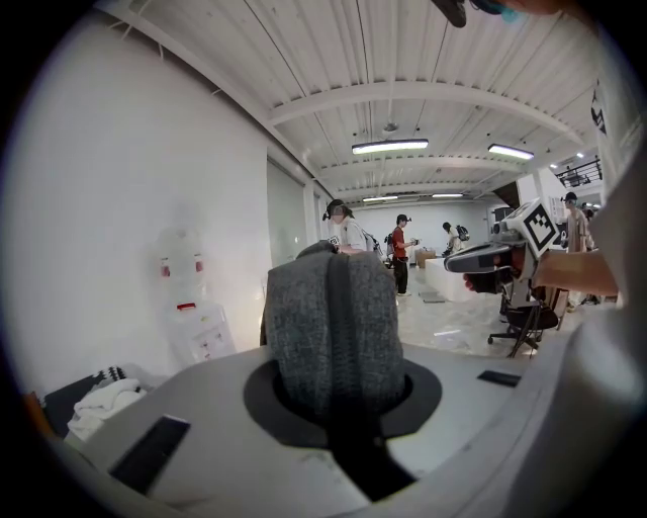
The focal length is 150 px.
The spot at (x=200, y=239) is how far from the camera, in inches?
38.5 inches.
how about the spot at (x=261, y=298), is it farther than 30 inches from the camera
Yep.
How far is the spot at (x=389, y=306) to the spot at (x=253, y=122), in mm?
2522 millimetres.
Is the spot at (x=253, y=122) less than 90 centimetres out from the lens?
Nope.
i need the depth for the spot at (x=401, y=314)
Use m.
2.124 metres.
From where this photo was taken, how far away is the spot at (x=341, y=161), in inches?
123.9 inches.
